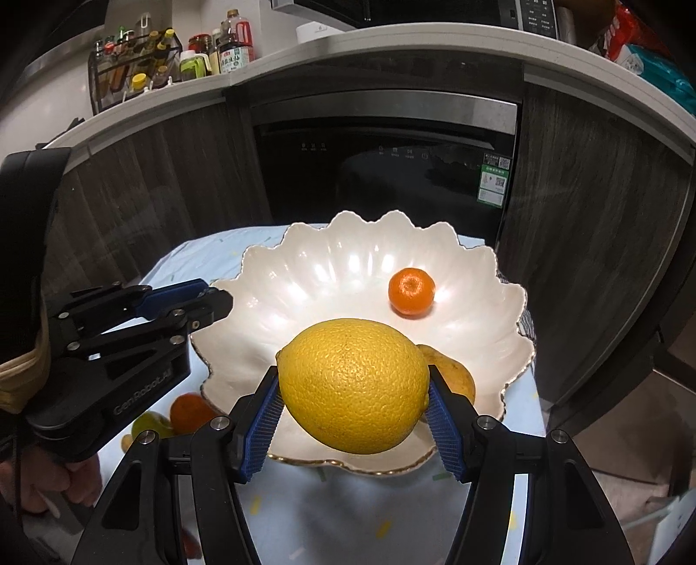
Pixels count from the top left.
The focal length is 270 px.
> Give the pixel coordinates of the large yellow lemon. Not visible? Then just say "absent".
(352, 384)
> Does point (180, 185) appear closer to the camera than point (303, 525) in this picture? Reply YES or NO.
NO
> Which has more distance from the camera: point (483, 400) or the white scalloped bowl located at (304, 278)? Answer in a sentence. Not visible? Then just say "absent".
It's the white scalloped bowl located at (304, 278).
